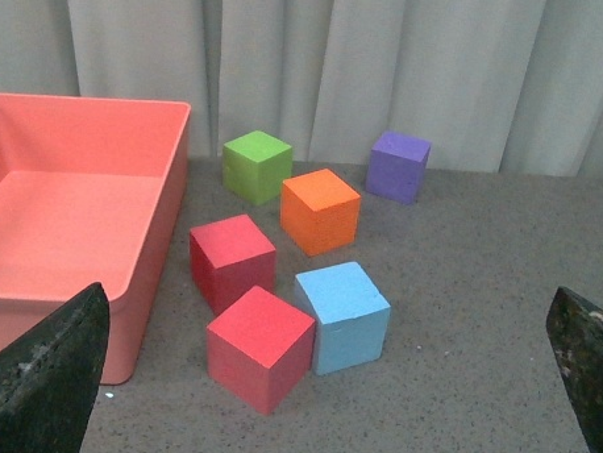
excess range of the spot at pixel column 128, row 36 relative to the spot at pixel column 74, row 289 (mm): 136
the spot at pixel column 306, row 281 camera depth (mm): 436
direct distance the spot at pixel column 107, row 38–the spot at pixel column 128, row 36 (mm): 27
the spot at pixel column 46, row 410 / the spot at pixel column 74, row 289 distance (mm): 449
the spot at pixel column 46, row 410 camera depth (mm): 76
